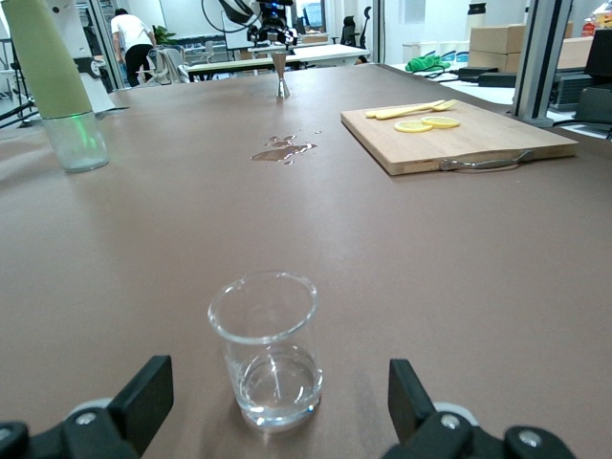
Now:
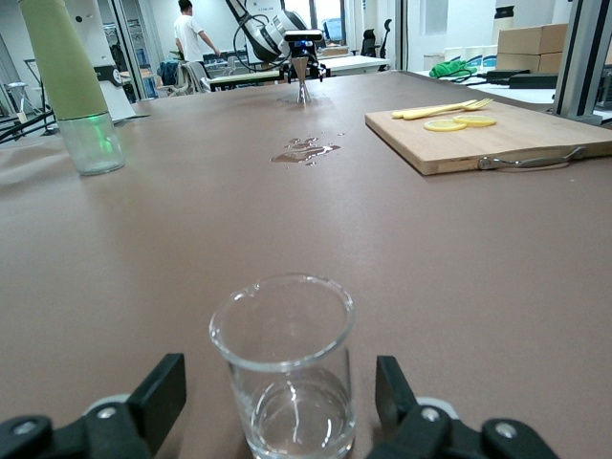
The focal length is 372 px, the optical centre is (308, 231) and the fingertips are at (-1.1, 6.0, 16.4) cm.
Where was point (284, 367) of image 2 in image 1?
[265, 340]
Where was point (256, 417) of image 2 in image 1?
[244, 380]
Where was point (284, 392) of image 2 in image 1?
[266, 364]
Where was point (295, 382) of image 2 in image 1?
[274, 355]
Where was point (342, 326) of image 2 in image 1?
[310, 311]
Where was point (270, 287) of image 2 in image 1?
[253, 281]
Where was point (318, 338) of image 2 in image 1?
[291, 320]
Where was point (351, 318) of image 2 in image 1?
[315, 305]
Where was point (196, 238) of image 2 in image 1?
[184, 236]
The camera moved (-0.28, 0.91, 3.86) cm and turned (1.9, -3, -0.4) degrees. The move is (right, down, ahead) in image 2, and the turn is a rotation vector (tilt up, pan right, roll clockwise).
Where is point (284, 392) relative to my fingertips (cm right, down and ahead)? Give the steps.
Same point in image 1: (266, 364)
Lens distortion: small
With the camera's turn undone = (266, 364) rotated by (-1.9, 3, 0.4) degrees = (284, 377)
Shift in y = 377 − 392 = -15 px
Pixels from centre = 377 − 231 = 146 px
Depth = (focal length × move down − pixels from centre × move ahead) / shift = (372 × 0.91 − 146 × 3.86) / (-15) = (338.52 − 563.56) / (-15) = -225.04 / (-15) = 15.0 cm
Right of the camera = (x − centre x) × depth / focal length = (284 − 308) × 15.0 / 372 = -1.0 cm
Down from the camera = (y − centre y) × depth / focal length = (392 − 231) × 15.0 / 372 = 6.5 cm
Offset = (right, down, depth) − fingertips = (-1.0, 6.5, 15.0) − (-1.1, 6.0, 16.4) = (0.1, 0.5, -1.4) cm
Between the fingers? yes
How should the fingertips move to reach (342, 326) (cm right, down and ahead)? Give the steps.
Same point in image 1: (310, 311)
Lens distortion: small, but there's too little parallax to triangulate reliably
Depth by eye ≈ 17.9 cm
Right of the camera = (x − centre x) × depth / focal length = (342 − 308) × 17.9 / 372 = 1.6 cm
Down from the camera = (y − centre y) × depth / focal length = (326 − 231) × 17.9 / 372 = 4.6 cm
Offset = (right, down, depth) − fingertips = (1.6, 4.6, 17.9) − (-1.1, 6.0, 16.4) = (2.7, -1.4, 1.5) cm
Between the fingers? no
